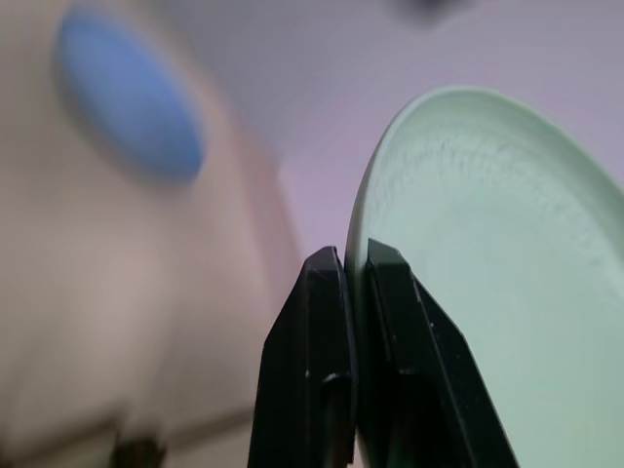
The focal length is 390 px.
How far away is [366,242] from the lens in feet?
0.28

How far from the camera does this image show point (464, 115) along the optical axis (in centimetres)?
15.0

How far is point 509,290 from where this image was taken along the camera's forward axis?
0.16 m

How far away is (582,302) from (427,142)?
0.11 meters

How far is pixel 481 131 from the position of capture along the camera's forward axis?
0.16 metres

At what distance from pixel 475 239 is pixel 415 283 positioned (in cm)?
9.5

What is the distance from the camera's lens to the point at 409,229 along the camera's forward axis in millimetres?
135

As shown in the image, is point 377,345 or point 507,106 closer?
point 377,345

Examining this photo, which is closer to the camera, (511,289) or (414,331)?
(414,331)

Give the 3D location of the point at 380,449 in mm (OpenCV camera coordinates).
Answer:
(13, 38, 66)

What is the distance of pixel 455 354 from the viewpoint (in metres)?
0.06

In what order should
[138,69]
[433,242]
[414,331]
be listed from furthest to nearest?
[138,69] → [433,242] → [414,331]

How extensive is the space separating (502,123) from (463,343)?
0.422 feet

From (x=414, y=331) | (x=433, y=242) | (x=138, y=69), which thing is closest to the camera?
(x=414, y=331)

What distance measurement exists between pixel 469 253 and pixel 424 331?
9.7 cm

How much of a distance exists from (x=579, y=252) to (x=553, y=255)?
18 mm

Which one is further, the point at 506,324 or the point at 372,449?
the point at 506,324

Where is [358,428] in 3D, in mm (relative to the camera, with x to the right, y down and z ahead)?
(9, 36, 71)

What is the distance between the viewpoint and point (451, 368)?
62 mm

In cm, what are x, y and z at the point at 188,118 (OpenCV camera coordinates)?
(-14.4, -13.9, 46.1)

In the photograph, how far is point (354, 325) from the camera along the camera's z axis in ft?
0.24

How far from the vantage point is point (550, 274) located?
17.2cm
